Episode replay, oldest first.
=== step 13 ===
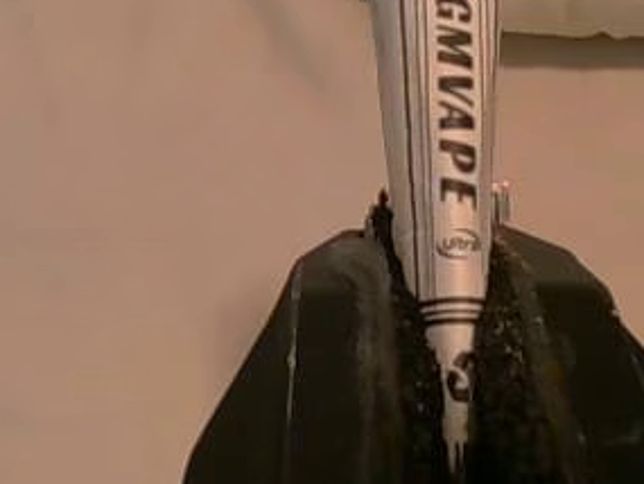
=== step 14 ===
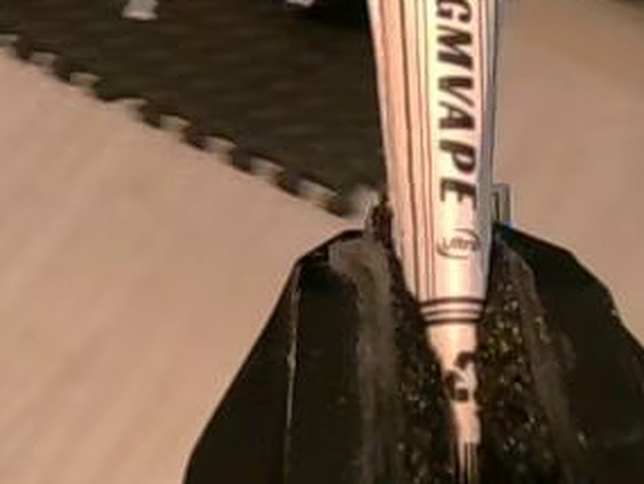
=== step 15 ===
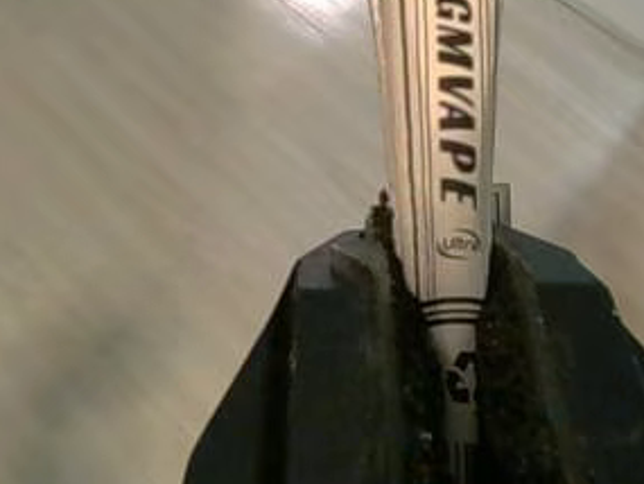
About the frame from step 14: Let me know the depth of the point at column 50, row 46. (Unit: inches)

38.1 inches

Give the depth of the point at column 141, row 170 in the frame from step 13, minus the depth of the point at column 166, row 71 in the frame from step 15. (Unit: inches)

-20.3 inches

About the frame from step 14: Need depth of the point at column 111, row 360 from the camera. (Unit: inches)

33.5 inches

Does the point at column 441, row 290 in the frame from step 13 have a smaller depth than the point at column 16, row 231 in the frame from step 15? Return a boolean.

True

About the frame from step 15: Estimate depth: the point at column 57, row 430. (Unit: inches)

31.6 inches

